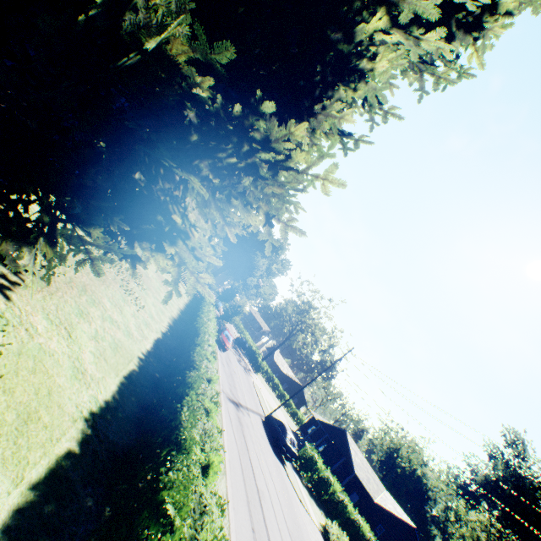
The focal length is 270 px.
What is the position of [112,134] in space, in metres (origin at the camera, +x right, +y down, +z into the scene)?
(-4.29, -3.69, 7.36)

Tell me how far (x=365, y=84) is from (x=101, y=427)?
9746mm

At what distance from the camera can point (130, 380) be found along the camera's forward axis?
811cm

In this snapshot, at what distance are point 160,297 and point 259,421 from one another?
14113 millimetres

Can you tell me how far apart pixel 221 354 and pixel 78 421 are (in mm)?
22281

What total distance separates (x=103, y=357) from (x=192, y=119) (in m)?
6.82

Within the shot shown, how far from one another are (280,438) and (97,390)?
20.0m

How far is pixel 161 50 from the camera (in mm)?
4039

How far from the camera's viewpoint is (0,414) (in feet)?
13.4

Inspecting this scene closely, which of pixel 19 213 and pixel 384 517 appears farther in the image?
pixel 384 517

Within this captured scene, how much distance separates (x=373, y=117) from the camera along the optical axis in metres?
9.66

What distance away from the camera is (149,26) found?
14.2ft

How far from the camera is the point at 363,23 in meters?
6.43

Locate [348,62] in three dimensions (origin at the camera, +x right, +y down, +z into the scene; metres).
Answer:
(1.86, -4.92, 6.42)

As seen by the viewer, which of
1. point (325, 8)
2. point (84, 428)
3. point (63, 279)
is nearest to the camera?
point (84, 428)

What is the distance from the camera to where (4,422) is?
13.3 feet

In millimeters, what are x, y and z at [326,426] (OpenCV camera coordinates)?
(8176, 22684, 39344)

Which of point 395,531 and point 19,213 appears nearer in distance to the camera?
point 19,213

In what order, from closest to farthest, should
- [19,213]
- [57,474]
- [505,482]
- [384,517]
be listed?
[57,474] < [19,213] < [384,517] < [505,482]

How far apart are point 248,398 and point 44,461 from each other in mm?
23440

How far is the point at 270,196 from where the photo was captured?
750 cm

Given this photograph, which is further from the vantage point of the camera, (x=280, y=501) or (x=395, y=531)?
(x=395, y=531)

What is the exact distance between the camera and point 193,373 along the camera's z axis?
818 centimetres
